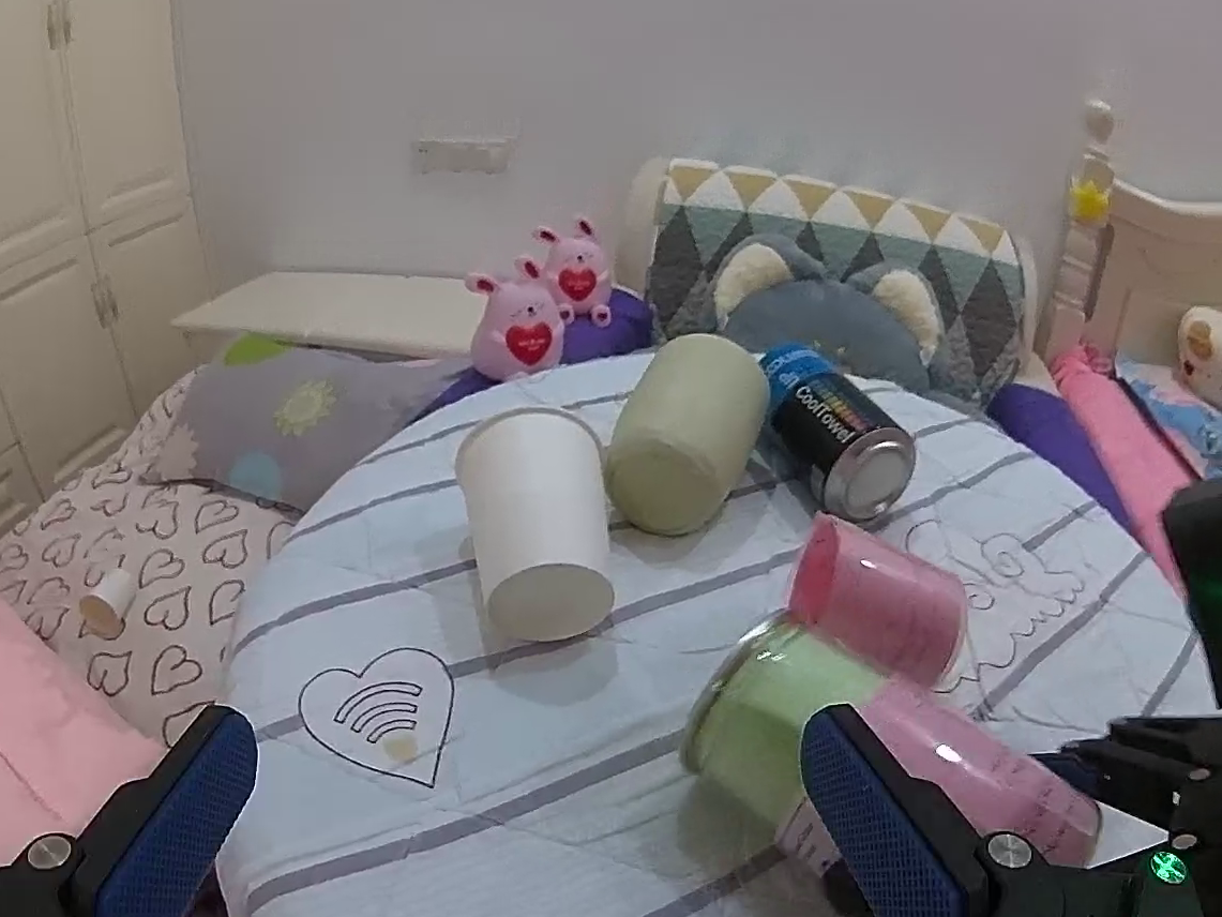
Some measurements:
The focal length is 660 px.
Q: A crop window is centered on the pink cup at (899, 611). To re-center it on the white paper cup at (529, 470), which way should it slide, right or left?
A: left
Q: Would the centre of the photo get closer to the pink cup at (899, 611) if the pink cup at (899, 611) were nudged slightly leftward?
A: yes
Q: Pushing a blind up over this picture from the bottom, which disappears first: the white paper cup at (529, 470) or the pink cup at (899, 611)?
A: the pink cup
